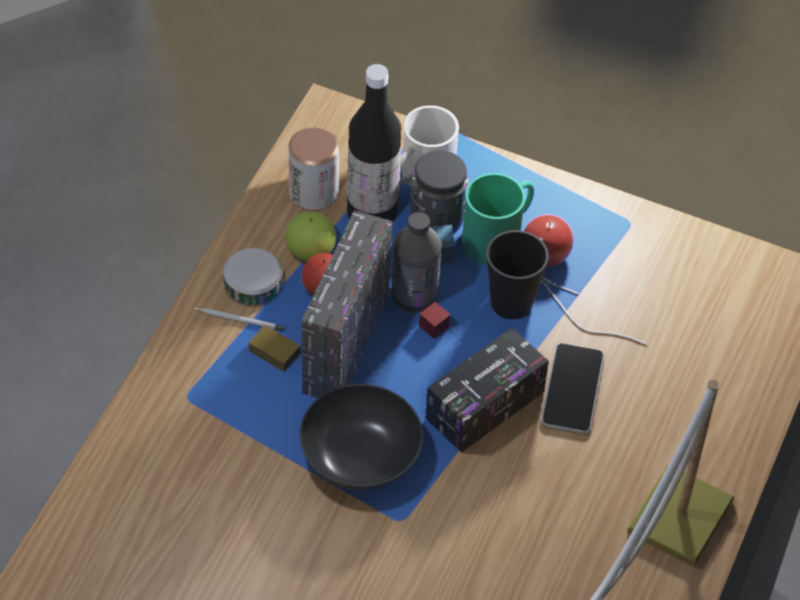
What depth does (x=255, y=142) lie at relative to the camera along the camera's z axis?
464.6 centimetres

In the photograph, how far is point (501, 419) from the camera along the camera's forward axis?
3.119m

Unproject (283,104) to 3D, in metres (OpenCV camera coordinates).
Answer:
(-0.244, -0.410, 4.712)

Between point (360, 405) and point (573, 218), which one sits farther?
point (573, 218)

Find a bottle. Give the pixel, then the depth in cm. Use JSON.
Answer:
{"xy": [374, 152], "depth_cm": 319.1}

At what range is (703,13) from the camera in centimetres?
491.5

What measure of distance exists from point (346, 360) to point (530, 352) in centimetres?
25.5

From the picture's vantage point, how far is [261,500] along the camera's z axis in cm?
304.1

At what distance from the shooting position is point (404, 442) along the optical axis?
10.124ft

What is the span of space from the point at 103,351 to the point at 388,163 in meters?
1.259

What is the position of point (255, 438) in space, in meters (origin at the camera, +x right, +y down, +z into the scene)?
(-0.199, 0.191, 3.100)

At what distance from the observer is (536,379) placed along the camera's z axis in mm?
3114

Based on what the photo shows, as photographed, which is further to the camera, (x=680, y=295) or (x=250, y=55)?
(x=250, y=55)

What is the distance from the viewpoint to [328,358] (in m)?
3.060

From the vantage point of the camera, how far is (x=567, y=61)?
15.794 ft

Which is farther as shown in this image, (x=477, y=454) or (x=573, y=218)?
(x=573, y=218)

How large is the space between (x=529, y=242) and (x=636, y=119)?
157.9 centimetres

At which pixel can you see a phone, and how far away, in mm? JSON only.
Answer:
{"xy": [572, 388], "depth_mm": 3160}

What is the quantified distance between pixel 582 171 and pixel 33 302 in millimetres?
1149
